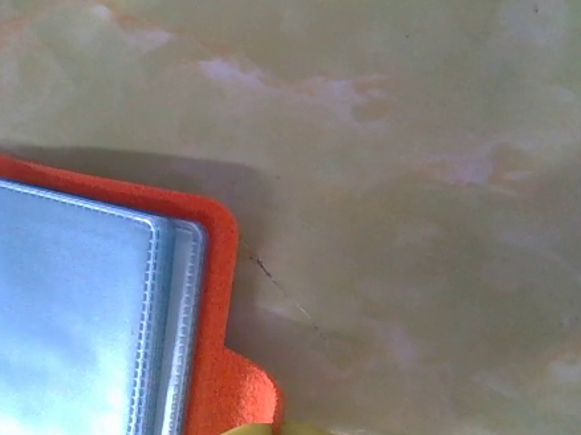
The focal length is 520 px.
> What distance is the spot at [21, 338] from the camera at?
It's about 0.113 m away.
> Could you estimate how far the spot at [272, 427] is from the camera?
0.085 m or so.
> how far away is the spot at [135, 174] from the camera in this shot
It's roughly 0.120 m from the lens.
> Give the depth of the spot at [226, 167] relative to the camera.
The camera is 0.115 m from the spot at [226, 167].
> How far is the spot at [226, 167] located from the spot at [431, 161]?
Around 0.043 m.
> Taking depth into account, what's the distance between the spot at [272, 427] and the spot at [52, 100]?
Just about 0.092 m.
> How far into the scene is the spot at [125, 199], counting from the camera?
The depth is 0.117 m.
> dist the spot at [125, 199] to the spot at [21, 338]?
It's about 0.039 m.
